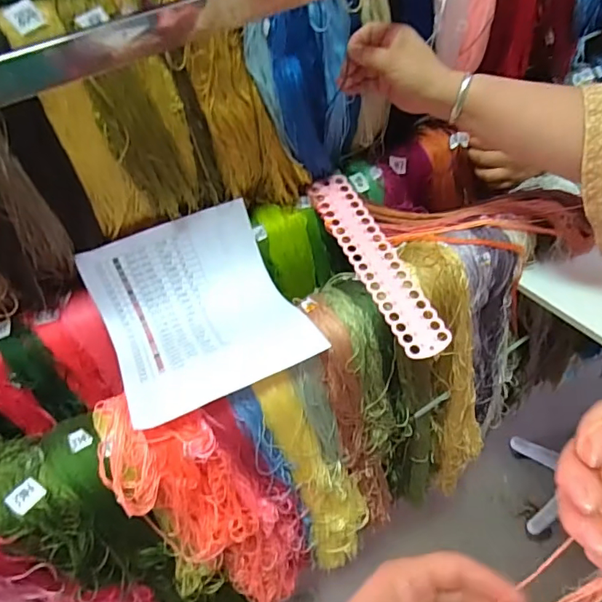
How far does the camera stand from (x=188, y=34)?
0.478 m

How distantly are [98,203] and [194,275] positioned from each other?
14.6cm

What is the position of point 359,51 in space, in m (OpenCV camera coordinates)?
(0.067, -0.280, 0.542)

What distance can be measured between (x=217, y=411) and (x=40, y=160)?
0.982ft

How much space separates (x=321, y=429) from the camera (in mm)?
611

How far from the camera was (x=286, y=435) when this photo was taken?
22.64 inches

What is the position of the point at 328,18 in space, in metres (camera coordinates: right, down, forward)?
(0.031, -0.313, 0.536)

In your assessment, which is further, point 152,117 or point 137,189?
point 137,189

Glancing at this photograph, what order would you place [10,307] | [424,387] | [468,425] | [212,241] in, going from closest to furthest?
[10,307] < [212,241] < [424,387] < [468,425]

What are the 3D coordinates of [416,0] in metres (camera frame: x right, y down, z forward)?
(0.141, -0.364, 0.581)

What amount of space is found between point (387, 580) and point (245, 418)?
25.8cm

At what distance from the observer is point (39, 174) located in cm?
48.8

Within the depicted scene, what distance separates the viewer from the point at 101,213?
1.783ft

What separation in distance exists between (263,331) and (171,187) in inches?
7.57

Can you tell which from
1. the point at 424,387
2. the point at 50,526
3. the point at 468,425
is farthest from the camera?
the point at 468,425

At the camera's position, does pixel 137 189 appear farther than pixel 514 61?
No

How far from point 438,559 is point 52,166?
0.484 m

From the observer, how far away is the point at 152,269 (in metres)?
0.612

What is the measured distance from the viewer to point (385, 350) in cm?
59.9

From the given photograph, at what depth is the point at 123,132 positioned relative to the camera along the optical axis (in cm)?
49.3

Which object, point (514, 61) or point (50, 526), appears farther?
point (514, 61)

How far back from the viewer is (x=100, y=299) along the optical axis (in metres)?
0.598

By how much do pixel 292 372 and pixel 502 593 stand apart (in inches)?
11.97
